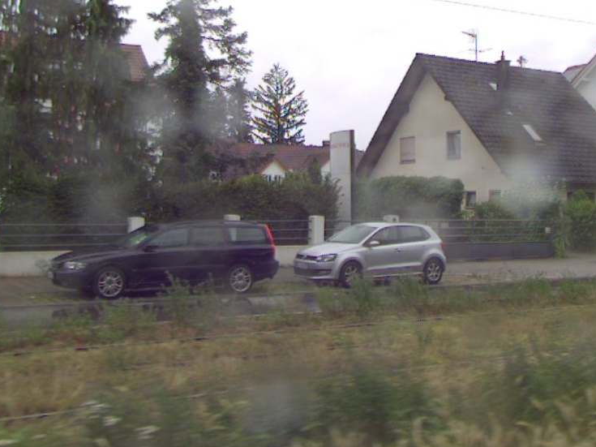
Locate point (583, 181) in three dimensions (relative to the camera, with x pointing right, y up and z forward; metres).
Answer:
(13.13, 1.88, 36.82)

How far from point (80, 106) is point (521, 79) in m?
27.2

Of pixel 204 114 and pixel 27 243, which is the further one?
pixel 204 114

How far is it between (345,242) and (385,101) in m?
23.3

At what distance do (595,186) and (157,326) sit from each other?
31.1 metres

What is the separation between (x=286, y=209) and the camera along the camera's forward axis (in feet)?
77.1

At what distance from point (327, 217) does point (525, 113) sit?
17.7m

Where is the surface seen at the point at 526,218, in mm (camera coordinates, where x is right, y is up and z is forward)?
(8465, 200, 29655)

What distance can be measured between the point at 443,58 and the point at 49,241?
2492cm

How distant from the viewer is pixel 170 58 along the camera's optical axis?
23.7 m

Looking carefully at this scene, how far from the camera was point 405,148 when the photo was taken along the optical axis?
4091 centimetres

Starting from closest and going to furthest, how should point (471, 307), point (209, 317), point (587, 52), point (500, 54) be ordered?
point (209, 317)
point (471, 307)
point (500, 54)
point (587, 52)

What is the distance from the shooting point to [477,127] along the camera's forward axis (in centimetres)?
3530

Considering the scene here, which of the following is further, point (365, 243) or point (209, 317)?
point (365, 243)

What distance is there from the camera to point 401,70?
130ft

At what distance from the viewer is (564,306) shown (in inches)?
493

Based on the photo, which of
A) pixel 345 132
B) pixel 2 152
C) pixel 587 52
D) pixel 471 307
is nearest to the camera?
pixel 471 307

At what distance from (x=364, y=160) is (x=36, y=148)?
975 inches

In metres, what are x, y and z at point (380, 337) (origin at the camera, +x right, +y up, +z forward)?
(0.90, -1.19, 8.72)

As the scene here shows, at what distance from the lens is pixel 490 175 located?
1406 inches

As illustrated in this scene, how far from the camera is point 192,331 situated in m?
10.00

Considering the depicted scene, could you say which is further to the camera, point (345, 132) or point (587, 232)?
point (587, 232)

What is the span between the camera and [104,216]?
20628 millimetres
